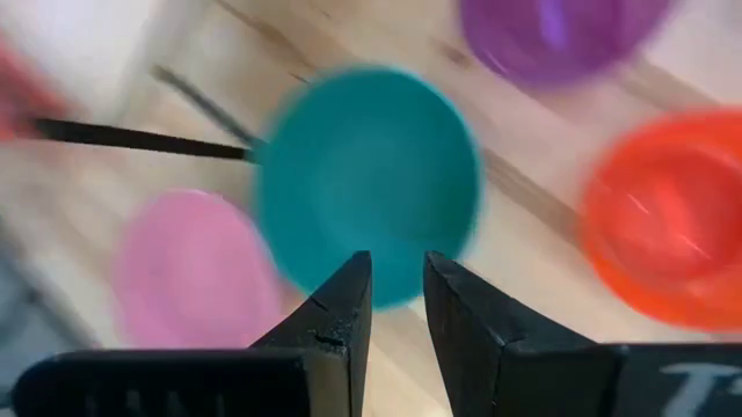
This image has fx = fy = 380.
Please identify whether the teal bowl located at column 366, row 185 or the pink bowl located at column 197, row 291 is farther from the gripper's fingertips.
The pink bowl
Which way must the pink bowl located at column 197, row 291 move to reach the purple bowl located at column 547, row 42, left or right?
Right
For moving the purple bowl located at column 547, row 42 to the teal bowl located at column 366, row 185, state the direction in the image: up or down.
Down
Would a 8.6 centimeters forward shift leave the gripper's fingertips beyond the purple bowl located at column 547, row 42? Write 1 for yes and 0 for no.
0
